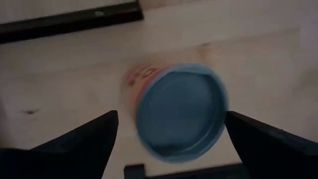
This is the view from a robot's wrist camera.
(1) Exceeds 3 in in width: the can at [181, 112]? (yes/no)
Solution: no
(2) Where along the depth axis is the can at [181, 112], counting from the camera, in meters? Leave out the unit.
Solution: 0.114
